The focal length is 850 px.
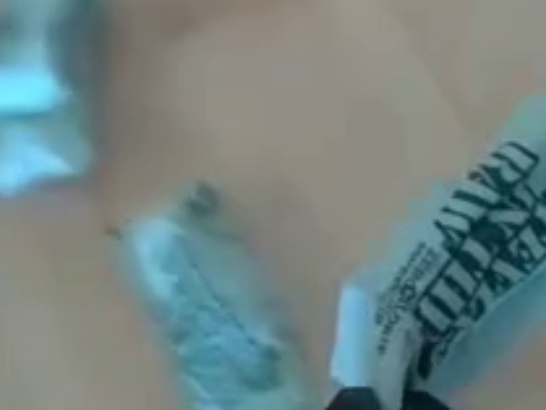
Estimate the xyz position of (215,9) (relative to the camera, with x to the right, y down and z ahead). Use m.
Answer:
(-0.011, -0.039, 0.175)

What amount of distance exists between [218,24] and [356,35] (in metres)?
0.028

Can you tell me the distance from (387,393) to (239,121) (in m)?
0.070

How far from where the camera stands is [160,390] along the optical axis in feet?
0.464

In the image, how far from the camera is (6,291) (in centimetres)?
15.6

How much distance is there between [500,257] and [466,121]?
45 millimetres

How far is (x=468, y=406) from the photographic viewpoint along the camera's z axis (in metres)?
0.129

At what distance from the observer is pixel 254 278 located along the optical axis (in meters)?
0.139

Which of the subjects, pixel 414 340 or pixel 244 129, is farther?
pixel 244 129

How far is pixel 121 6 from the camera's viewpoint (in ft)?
0.591

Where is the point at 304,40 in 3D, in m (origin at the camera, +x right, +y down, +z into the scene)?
(0.006, -0.031, 0.167)

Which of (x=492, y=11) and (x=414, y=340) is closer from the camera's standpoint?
(x=414, y=340)

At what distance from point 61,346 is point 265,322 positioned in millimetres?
40

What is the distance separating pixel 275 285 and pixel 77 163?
0.043 metres

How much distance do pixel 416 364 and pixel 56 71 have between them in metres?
0.085

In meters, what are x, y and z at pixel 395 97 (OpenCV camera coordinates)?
(0.023, -0.019, 0.157)

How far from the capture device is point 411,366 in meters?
0.111

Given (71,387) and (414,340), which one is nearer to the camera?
(414,340)

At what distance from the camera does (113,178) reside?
16.2 cm

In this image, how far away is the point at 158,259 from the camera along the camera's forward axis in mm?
142

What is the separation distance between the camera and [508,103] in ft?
0.497
